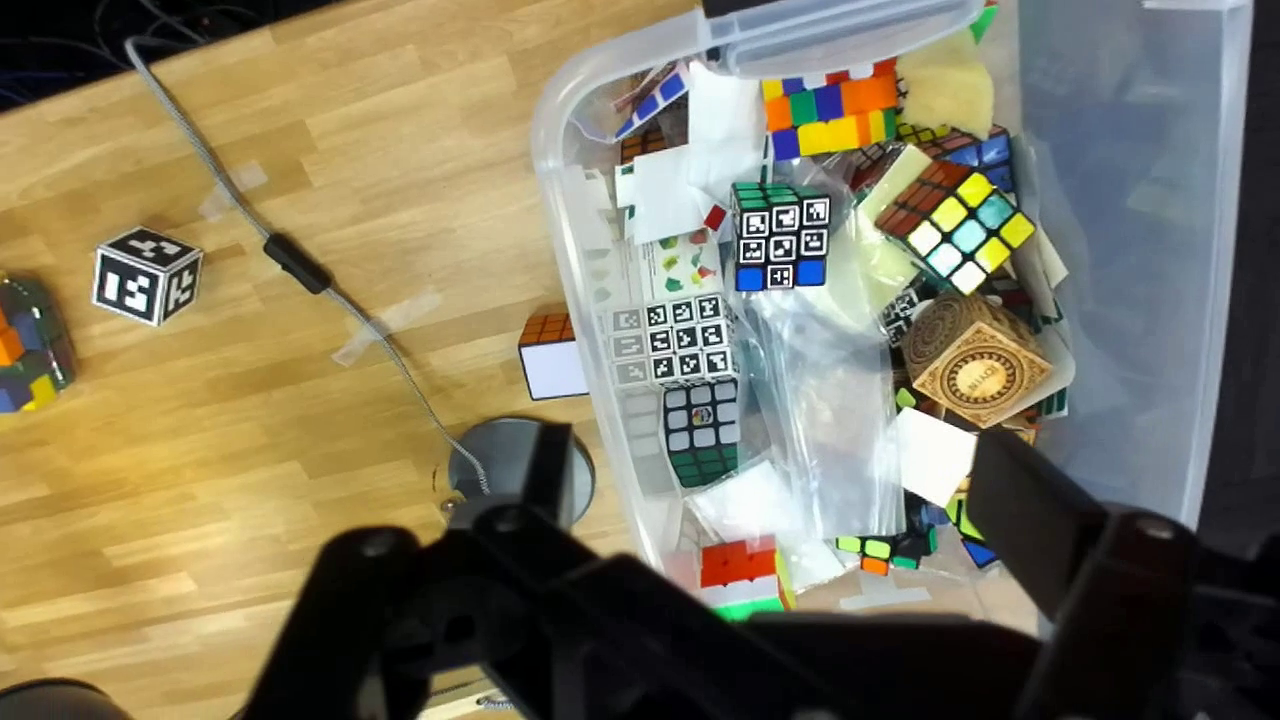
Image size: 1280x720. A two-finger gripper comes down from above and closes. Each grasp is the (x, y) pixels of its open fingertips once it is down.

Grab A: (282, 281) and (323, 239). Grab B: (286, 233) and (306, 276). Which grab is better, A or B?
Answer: A

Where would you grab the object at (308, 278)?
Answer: [[261, 253], [336, 264]]

